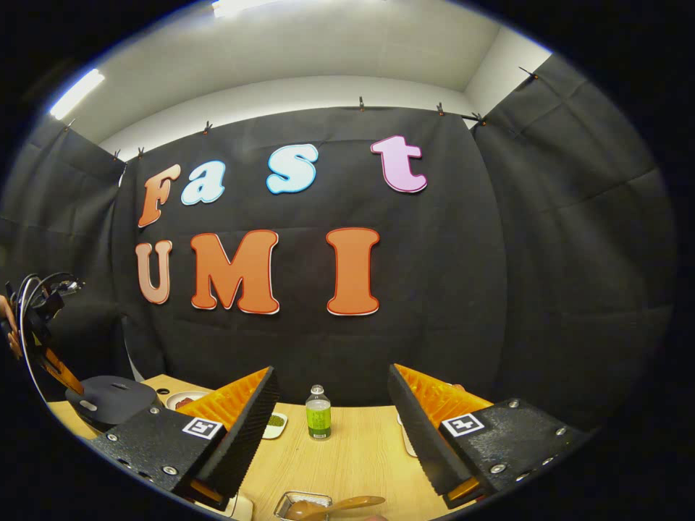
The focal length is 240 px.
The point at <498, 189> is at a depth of 0.803 metres.
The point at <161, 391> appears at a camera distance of 0.535 metres.
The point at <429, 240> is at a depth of 0.783 metres.
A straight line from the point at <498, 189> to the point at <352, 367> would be 0.993 metres long.
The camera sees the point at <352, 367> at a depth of 0.711 metres.
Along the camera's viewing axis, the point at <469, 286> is 0.741 metres out.
